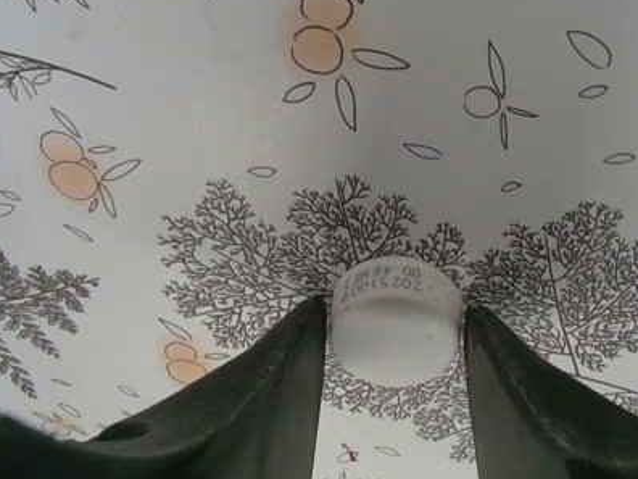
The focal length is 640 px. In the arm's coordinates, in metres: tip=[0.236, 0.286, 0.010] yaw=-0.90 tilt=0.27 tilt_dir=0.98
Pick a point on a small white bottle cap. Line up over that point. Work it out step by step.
Small white bottle cap: pixel (395, 305)
Where the gripper would land: (393, 316)
Error right in the picture ≈ 0.001 m
Error up in the picture ≈ 0.012 m
Picture right, in the arm's axes = (cos(yaw), sin(yaw)) = (cos(-0.90), sin(-0.90)) = (0.622, -0.783)
Picture up, in the arm's axes = (-sin(yaw), cos(yaw)) = (0.783, 0.622)
Move = error right × picture right + error up × picture up = 0.001 × (0.622, -0.783) + 0.012 × (0.783, 0.622) = (0.010, 0.007) m
New position = tip + move = (0.236, 0.286) + (0.010, 0.007) = (0.246, 0.293) m
Length of the move = √(0.010² + 0.007²) = 0.012 m
Already lined up (within 0.02 m)? 0.012 < 0.02, so yes
